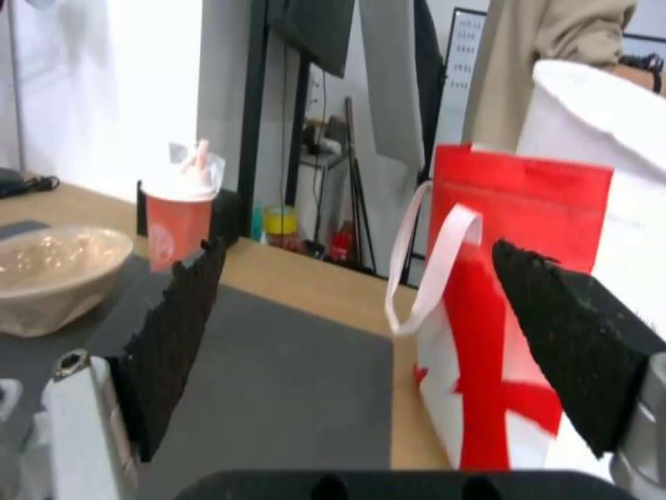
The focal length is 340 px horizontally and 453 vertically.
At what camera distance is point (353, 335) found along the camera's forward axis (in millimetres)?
596

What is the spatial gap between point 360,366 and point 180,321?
46.2 cm

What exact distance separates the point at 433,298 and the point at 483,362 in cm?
6.0

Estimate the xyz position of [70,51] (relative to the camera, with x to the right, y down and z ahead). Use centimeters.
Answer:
(-70.4, -39.8, 88.6)

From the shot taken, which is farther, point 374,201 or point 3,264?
point 374,201

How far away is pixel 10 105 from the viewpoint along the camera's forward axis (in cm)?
92.3

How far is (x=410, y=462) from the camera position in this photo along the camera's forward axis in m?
0.397

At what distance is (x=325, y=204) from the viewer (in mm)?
2125

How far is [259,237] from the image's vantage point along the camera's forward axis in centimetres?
115.0

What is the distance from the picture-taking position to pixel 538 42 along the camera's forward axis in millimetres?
850

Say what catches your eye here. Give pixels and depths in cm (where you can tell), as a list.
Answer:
- large white bowl (603, 146): 28.7 cm
- white lid (177, 186): 40.3 cm
- red-and-white takeout bag (481, 316): 30.2 cm
- beige translucent bowl (48, 275)

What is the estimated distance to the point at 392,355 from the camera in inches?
22.41

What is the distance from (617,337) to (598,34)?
960 millimetres

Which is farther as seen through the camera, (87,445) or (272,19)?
(272,19)

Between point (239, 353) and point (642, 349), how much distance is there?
47.8 centimetres

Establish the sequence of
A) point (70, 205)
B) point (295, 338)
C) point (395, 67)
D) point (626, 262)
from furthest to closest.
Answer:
1. point (395, 67)
2. point (70, 205)
3. point (295, 338)
4. point (626, 262)

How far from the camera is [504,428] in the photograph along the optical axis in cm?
28.8

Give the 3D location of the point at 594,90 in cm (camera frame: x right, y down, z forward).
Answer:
(32.7, -15.2, 42.3)
